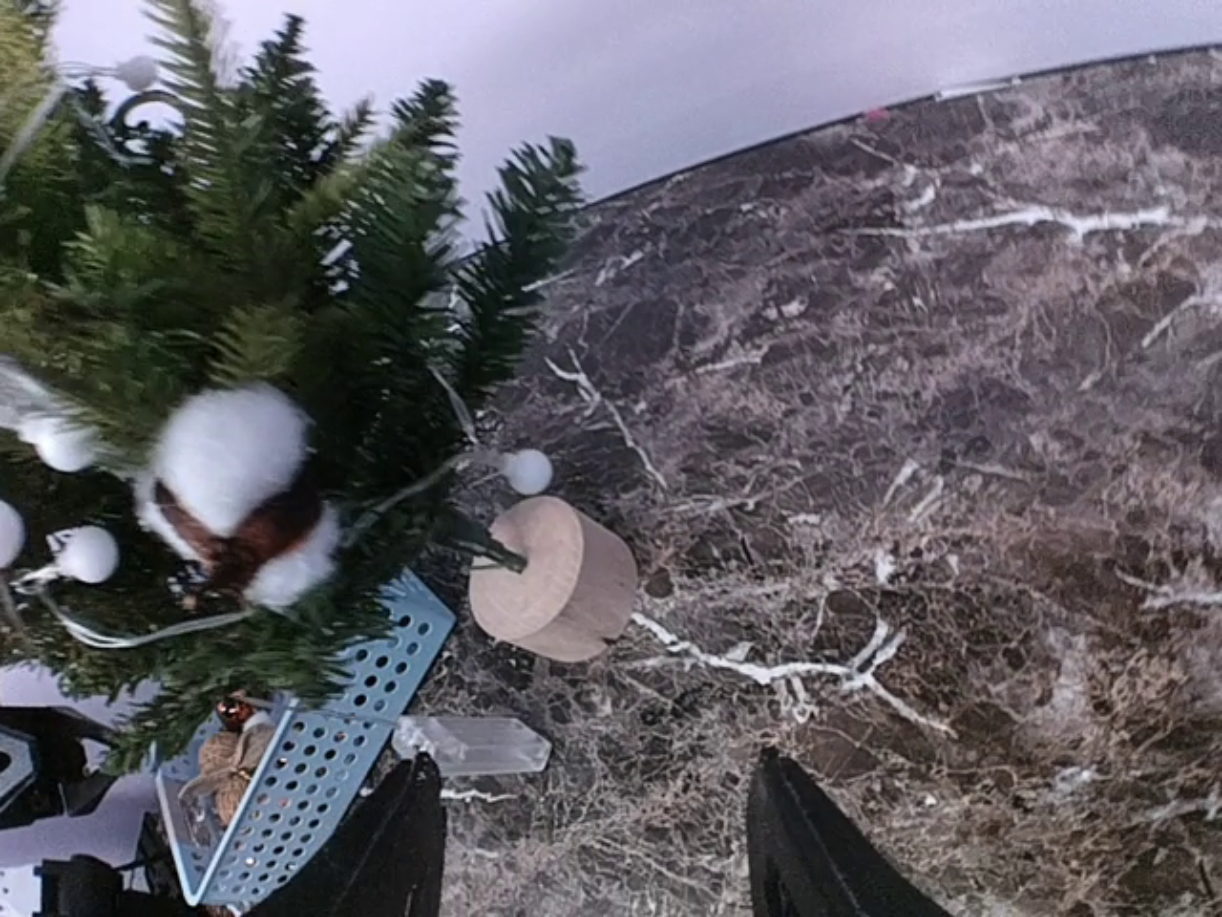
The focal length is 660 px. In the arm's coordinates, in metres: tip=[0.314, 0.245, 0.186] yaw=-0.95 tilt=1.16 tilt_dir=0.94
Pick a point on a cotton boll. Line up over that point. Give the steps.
Cotton boll: at (235, 480)
Spot straight below the gripper: (868, 810)
Offset right in the image ~ -0.064 m
Offset up in the image ~ 0.059 m
Image right, in the arm's axes = (cos(yaw), sin(yaw)) = (cos(-0.95), sin(-0.95)) = (0.582, -0.813)
Image up, in the arm's axes = (-sin(yaw), cos(yaw)) = (0.813, 0.582)
Move = offset right * image right + offset up * image up = -0.064 * (0.582, -0.813) + 0.059 * (0.813, 0.582) = (0.011, 0.086) m
Target = tip + move = (0.314, 0.245) + (0.011, 0.086) = (0.325, 0.331) m
Distance to move = sqrt(0.011**2 + 0.086**2) = 0.087 m
Lined up before the move (within 0.02 m)? 0.087 >= 0.02, so no
